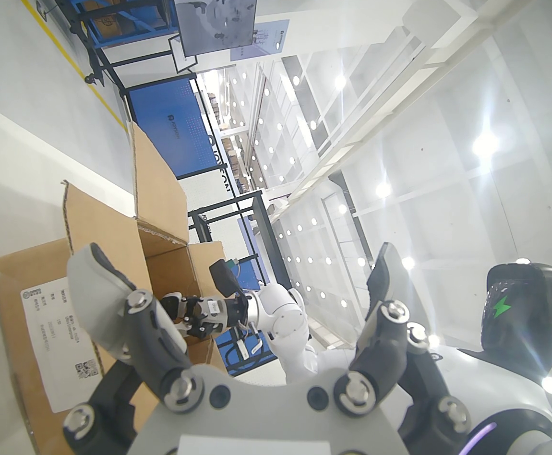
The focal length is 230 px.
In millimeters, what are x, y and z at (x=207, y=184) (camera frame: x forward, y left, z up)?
(3250, 976, 608)

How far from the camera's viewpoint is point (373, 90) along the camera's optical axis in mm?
4560

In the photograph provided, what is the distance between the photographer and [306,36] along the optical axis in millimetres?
3357

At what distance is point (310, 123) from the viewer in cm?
586.5

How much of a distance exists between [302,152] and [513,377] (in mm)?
6370

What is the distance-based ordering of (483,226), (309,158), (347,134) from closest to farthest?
(483,226), (347,134), (309,158)

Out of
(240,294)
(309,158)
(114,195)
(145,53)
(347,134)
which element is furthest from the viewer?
(309,158)

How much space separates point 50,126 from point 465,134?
5702 millimetres

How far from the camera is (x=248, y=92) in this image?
5834mm

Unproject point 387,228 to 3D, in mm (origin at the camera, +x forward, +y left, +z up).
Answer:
(5701, -2741, -18)

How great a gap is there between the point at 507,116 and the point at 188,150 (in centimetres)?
522.8

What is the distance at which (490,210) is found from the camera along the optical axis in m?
4.016

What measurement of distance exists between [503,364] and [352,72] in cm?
563.9

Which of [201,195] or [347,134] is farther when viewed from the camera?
[347,134]

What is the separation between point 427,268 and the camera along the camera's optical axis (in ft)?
16.758

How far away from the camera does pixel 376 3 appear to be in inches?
123.23

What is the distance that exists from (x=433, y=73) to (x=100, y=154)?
17.853ft

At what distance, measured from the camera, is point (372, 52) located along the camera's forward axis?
14.248 feet

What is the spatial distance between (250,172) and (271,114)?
1644mm

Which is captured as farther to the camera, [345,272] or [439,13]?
[345,272]

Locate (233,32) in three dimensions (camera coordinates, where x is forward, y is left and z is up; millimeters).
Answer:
(2296, 429, 1983)

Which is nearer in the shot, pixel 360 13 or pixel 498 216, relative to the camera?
pixel 360 13

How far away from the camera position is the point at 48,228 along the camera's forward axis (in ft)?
1.029
